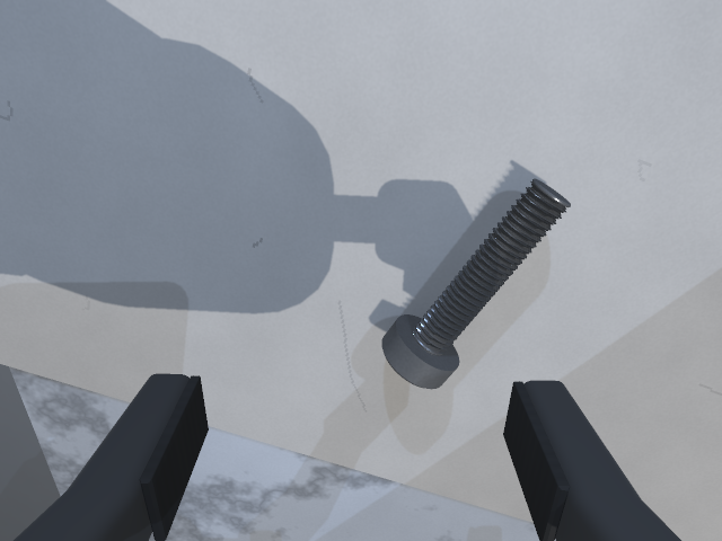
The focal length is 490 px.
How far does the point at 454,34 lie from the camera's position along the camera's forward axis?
99 millimetres

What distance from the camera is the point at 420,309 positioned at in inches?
5.11

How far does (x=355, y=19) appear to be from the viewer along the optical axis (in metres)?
0.099

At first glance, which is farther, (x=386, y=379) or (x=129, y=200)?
(x=386, y=379)

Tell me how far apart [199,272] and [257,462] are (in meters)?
0.072

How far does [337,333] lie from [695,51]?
0.102 meters

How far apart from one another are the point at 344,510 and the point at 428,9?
154mm

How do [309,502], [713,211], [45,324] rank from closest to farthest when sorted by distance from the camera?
[713,211], [45,324], [309,502]

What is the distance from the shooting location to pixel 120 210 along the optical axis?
12.2 centimetres

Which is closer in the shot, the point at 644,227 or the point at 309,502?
the point at 644,227

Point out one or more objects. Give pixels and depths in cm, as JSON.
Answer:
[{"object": "bolt", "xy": [469, 291], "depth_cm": 11.2}]

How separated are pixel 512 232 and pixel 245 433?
103mm

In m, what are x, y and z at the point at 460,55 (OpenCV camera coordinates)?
(0.020, -0.044, 0.101)

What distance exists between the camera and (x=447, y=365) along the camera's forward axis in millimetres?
119

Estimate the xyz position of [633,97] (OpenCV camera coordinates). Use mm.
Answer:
(57, -36, 103)

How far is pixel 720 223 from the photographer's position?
0.374 ft

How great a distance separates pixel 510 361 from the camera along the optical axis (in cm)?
13.6

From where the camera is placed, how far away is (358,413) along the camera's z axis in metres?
0.148
